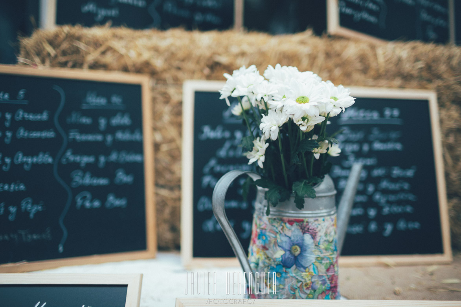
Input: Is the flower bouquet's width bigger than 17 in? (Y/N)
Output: N
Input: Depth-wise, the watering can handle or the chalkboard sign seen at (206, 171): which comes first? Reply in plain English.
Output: Depth-wise, of the watering can handle and the chalkboard sign seen at (206, 171), the nearer is the watering can handle.
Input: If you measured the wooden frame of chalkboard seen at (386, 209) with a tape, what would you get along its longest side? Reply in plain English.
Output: Physically, the wooden frame of chalkboard seen at (386, 209) is about 26.1 in in length.
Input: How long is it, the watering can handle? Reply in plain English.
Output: Physically, the watering can handle is about 7.0 in in length.
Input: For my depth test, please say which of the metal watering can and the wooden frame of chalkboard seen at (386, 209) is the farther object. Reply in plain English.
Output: Between the metal watering can and the wooden frame of chalkboard seen at (386, 209), the object deeper in the scene is the wooden frame of chalkboard.
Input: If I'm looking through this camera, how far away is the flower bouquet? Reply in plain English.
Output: Along the camera's viewing axis, the flower bouquet is 20.6 in out.
